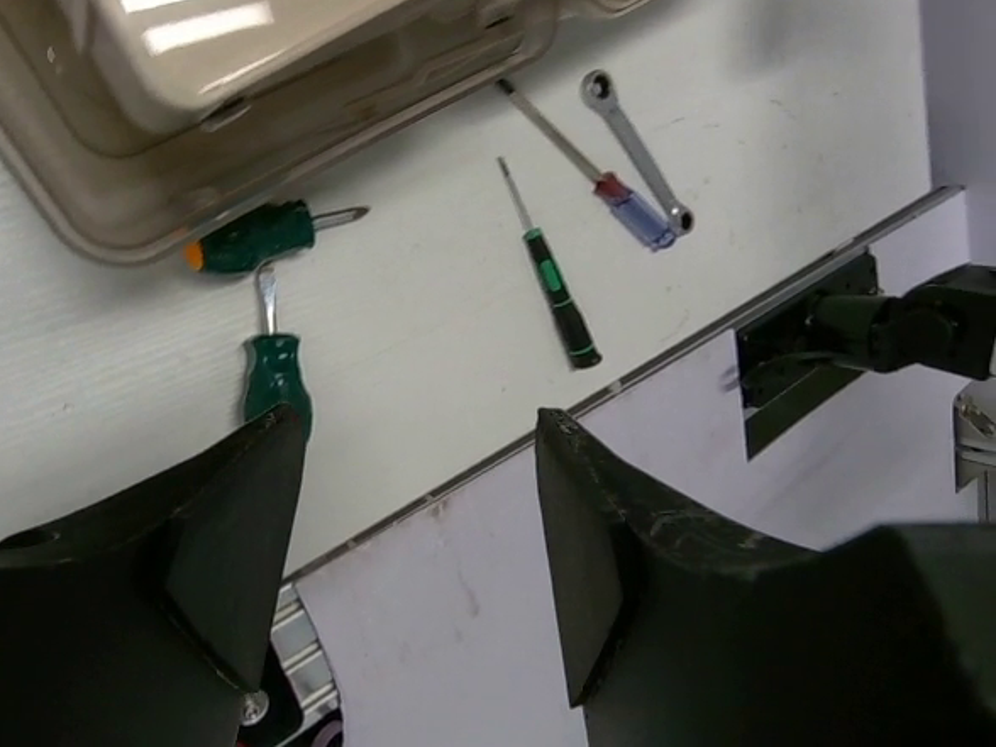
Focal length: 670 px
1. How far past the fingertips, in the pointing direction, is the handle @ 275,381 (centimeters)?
It's 10.7 cm.
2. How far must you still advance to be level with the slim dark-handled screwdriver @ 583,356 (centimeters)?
18.9 cm in the pointing direction.
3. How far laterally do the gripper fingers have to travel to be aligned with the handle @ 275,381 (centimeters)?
Roughly 7.5 cm to the left.
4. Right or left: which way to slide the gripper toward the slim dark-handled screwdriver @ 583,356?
Pretty sure it's right.
